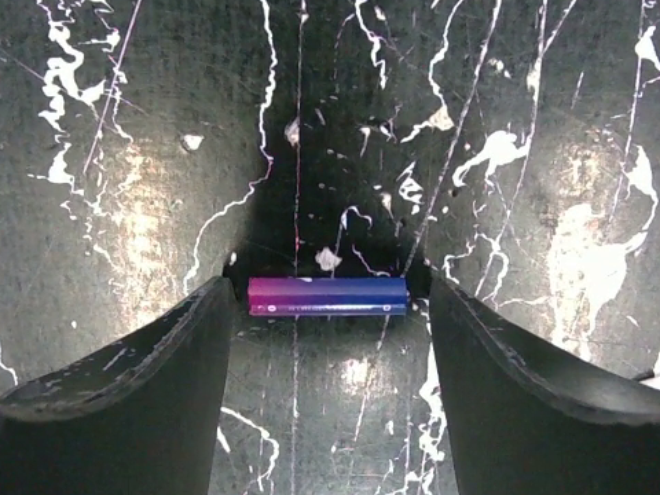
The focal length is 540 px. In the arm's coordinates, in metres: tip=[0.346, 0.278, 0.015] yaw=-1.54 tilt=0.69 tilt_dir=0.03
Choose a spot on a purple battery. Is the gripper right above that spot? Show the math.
Purple battery: at (274, 297)
Where the gripper would land: (333, 294)
Offset right in the image ≈ -0.016 m
Offset up in the image ≈ 0.000 m
Image right, in the arm's axes = (cos(yaw), sin(yaw)) = (cos(-1.54), sin(-1.54)) = (0.031, -1.000)
Image up, in the arm's axes = (-sin(yaw), cos(yaw)) = (1.000, 0.031)
Move = offset right · image right + offset up · image up = -0.016 · (0.031, -1.000) + 0.000 · (1.000, 0.031) = (0.000, 0.016) m
Goal = tip + move = (0.346, 0.278) + (0.000, 0.016) = (0.346, 0.294) m
Length of the move = √(0.000² + 0.016²) = 0.016 m
Lined up (within 0.02 m)? 0.016 < 0.02, so yes
